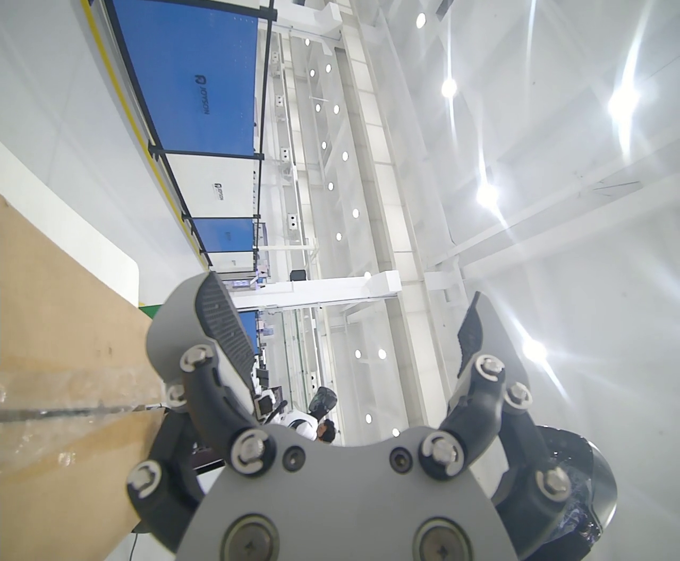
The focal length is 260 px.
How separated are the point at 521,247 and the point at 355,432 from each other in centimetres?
613.4

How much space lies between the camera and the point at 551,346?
3663mm

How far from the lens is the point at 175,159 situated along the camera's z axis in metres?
2.66

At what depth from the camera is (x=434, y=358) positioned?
5.29 meters

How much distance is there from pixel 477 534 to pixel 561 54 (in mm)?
5149

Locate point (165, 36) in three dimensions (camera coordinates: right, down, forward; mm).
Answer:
(-1273, -1689, 1606)

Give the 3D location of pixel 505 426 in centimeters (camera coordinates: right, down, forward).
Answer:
(4.9, 4.6, 7.6)

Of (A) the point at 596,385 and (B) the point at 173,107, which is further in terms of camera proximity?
(A) the point at 596,385

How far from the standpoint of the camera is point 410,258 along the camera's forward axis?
5.49 m

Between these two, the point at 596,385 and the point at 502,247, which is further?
the point at 502,247

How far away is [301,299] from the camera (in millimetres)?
5910

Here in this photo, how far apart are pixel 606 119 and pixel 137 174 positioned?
206.82 inches

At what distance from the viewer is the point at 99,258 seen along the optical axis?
0.50m

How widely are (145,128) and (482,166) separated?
14.835ft

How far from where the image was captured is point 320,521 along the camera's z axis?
0.05 metres

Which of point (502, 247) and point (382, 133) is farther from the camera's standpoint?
point (382, 133)

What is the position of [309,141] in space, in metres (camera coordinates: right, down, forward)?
(-1.151, -4.160, 7.501)

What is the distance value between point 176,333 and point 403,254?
5.56 meters

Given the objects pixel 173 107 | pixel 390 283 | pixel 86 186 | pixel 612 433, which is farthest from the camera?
pixel 390 283

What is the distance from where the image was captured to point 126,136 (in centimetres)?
200.6

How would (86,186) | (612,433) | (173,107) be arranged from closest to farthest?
(86,186)
(173,107)
(612,433)

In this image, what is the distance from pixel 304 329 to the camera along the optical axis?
7.22 meters

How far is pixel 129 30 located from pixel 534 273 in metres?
5.13
